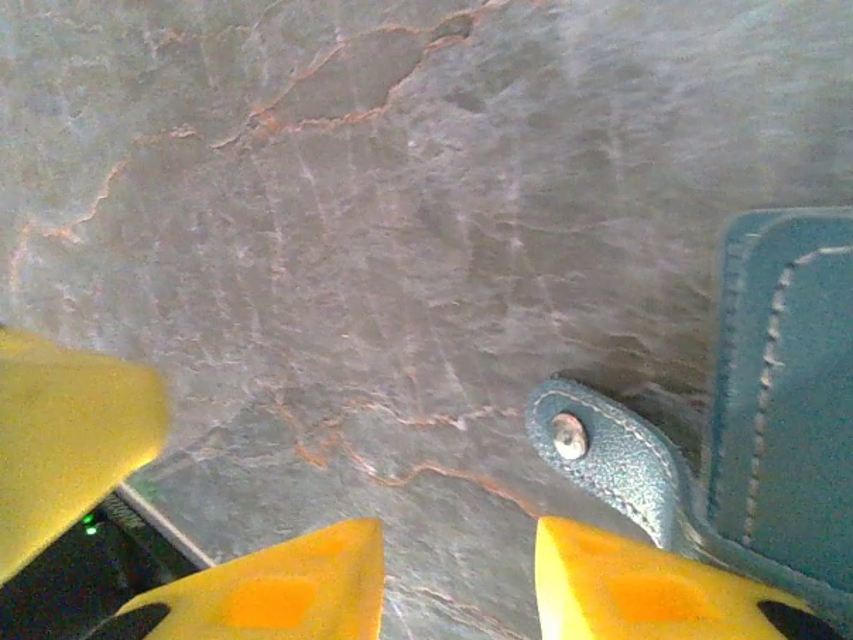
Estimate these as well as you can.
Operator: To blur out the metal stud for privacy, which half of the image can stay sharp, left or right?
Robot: left
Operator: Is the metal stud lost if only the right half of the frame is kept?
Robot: no
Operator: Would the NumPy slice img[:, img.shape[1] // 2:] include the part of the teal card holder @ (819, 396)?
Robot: yes
